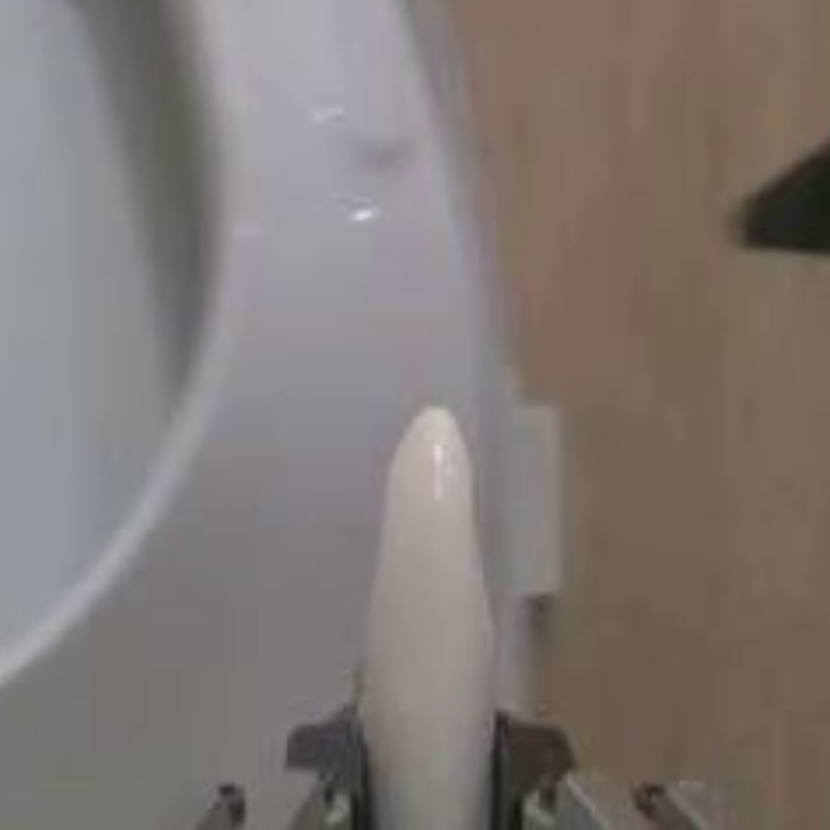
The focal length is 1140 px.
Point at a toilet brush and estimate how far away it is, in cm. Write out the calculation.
Pixel: (425, 635)
Edge pixels: (365, 649), (495, 649)
Size in the image = 495 - 365 = 130 px
True size ≈ 2.1 cm
Distance from the camera = focal length * true size / size in the image = 1140 * 2.1 / 130 = 18.4 cm
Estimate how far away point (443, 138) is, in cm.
34.4
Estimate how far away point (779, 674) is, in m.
0.572
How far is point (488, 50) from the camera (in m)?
0.744
